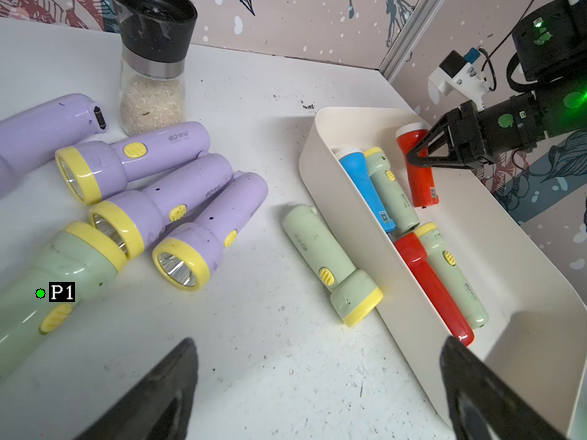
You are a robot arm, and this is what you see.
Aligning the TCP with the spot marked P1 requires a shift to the left.
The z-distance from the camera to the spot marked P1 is 15.6cm.
